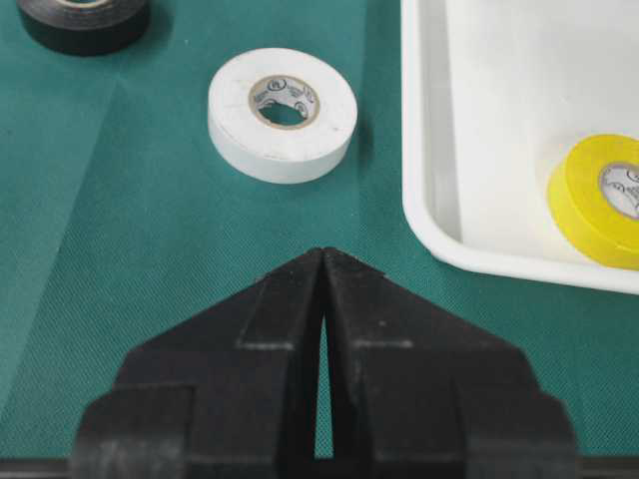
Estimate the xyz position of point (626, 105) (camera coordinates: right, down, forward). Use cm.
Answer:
(19.1, -8.8, 39.7)

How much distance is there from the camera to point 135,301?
277 mm

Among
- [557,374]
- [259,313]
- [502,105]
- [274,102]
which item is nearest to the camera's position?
[259,313]

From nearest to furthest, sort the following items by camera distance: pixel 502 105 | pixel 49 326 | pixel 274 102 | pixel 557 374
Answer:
pixel 49 326, pixel 557 374, pixel 274 102, pixel 502 105

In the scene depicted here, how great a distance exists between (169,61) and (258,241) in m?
0.122

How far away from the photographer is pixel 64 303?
0.890 feet

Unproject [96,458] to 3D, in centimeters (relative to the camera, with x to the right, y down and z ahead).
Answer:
(-2.3, 2.2, 6.9)

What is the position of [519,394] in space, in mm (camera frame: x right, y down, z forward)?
(23, 17, 74)

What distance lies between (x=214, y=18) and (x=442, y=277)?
0.656 feet

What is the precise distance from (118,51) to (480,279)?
22.4cm

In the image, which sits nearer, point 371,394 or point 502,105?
point 371,394

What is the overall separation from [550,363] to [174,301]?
17.2cm

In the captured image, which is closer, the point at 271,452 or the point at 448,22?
the point at 271,452

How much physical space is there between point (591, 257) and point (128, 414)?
30.4 cm

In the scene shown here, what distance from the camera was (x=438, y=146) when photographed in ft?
1.156

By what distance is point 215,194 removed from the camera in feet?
1.026

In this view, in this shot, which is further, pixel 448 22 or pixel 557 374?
pixel 448 22

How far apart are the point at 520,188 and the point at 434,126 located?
5.8 cm

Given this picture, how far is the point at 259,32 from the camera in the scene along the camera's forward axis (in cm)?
37.5

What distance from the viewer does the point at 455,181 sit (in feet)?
1.115

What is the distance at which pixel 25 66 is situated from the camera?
1.092 feet

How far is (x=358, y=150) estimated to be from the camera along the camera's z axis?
13.48 inches

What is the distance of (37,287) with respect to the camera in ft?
0.896
